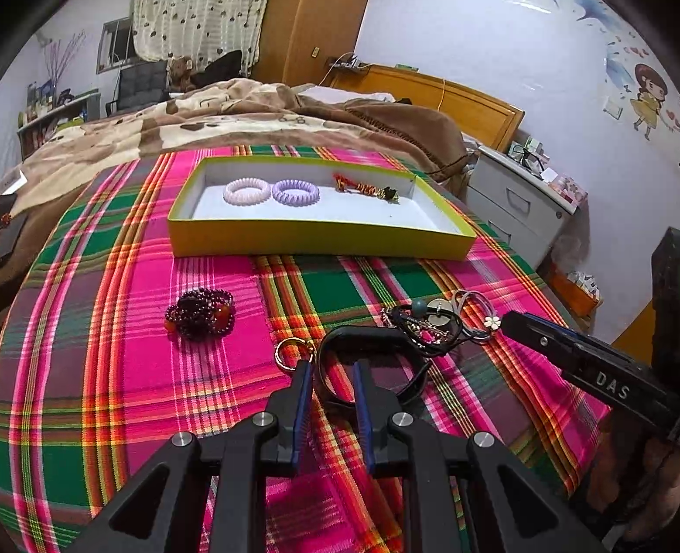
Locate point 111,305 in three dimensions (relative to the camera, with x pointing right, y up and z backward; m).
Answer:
(-0.159, -0.016, -0.135)

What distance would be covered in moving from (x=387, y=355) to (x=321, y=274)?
0.080m

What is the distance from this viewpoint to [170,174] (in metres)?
0.291

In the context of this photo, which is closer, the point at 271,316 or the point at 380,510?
the point at 380,510

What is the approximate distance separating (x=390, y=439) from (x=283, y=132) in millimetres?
821

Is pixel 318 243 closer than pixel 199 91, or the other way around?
pixel 318 243

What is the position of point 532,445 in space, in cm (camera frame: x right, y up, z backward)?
(13.6, -11.3, -12.2)

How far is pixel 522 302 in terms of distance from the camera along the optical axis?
0.245 meters

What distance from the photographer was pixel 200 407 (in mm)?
110

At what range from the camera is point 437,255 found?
25.3 cm

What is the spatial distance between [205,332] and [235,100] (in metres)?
1.199

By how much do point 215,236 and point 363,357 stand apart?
0.134m

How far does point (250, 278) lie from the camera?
0.604 ft

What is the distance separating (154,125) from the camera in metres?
0.642

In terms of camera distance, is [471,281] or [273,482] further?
[471,281]

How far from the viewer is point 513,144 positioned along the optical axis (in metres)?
0.965

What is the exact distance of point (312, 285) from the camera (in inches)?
7.58

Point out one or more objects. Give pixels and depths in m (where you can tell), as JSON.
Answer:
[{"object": "purple coil tie", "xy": [296, 193]}, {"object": "red-and-gold ornament", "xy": [365, 189], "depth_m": 0.327}, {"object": "dark beaded bracelet", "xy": [202, 314]}, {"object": "plaid cloth", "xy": [120, 386], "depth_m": 0.101}, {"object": "pink coil tie", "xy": [246, 191]}, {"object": "small gold ring", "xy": [291, 352]}]
